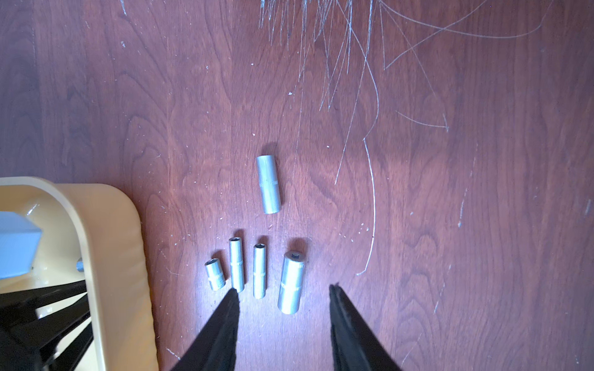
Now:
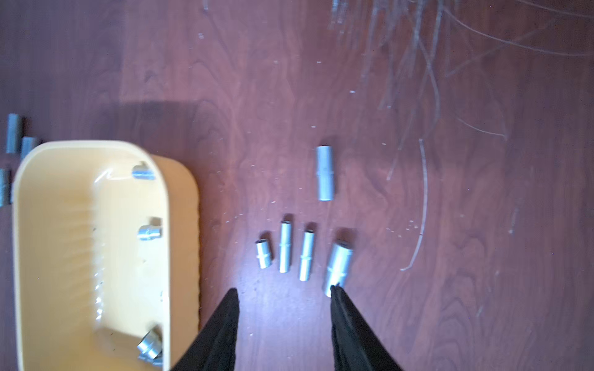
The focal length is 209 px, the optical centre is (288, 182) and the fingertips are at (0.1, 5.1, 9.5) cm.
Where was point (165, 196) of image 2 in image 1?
[83, 233]
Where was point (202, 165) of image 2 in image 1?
[141, 186]
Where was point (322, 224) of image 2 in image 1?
[274, 237]
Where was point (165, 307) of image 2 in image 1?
[98, 345]
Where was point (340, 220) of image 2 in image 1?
[291, 231]
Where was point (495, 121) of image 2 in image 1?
[436, 113]
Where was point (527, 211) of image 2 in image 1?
[473, 202]
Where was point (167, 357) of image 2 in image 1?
out of view
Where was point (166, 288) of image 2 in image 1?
[98, 325]
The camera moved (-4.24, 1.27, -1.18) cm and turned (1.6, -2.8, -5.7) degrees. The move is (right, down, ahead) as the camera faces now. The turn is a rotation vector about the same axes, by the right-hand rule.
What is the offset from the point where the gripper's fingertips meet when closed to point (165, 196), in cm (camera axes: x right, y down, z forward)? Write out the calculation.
Match in image 1: (83, 233)
Lens distortion: small
Without the rotation = (83, 233) rotated by (-1.6, 2.8, 5.7) degrees = (97, 217)
Shift in x = 97 - 165 = -68 px
Pixels from centre = 97 - 288 = -191 px
Depth = (focal length × move right - pixels from centre × move ahead) / shift = (209 × (-4.24) - (-191) × (-1.18)) / (-68) = (-886.16 - 225.38) / (-68) = -1111.54 / (-68) = 16.3 cm
Right of the camera = (x - centre x) × depth / focal length = (165 - 288) × 16.3 / 209 = -9.6 cm
Down from the camera = (y - centre y) × depth / focal length = (196 - 182) × 16.3 / 209 = 1.1 cm
Offset = (right, down, depth) - fingertips = (-9.6, 1.1, 16.3) - (0.1, 5.1, 9.5) = (-9.7, -4.0, 6.8) cm
Would closing now pinch that exact spot? no
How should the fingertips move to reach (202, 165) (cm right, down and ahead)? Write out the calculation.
Match in image 1: (141, 186)
Lens distortion: small
Without the rotation = (141, 186) rotated by (-1.6, 2.8, 5.7) degrees = (156, 178)
Shift in x = 156 - 202 = -46 px
Pixels from centre = 156 - 288 = -132 px
Depth = (focal length × move right - pixels from centre × move ahead) / shift = (209 × (-4.24) - (-132) × (-1.18)) / (-46) = (-886.16 - 155.76) / (-46) = -1041.92 / (-46) = 22.7 cm
Right of the camera = (x - centre x) × depth / focal length = (202 - 288) × 22.7 / 209 = -9.3 cm
Down from the camera = (y - centre y) × depth / focal length = (165 - 182) × 22.7 / 209 = -1.8 cm
Offset = (right, down, depth) - fingertips = (-9.3, -1.8, 22.7) - (0.1, 5.1, 9.5) = (-9.4, -6.9, 13.2) cm
Would closing now pinch that exact spot? no
